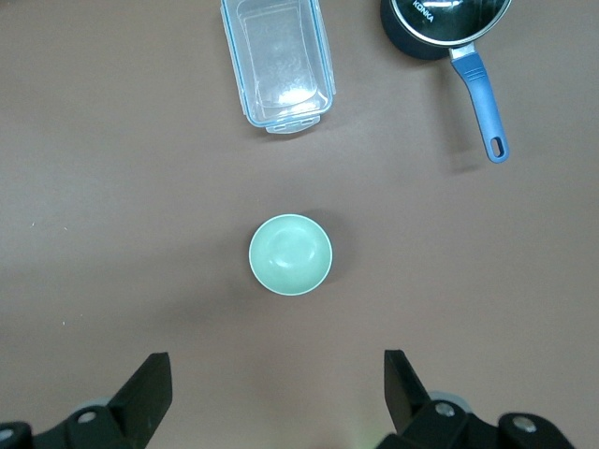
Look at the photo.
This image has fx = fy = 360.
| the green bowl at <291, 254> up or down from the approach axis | Down. |
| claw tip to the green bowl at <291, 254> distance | 44.6 cm. |
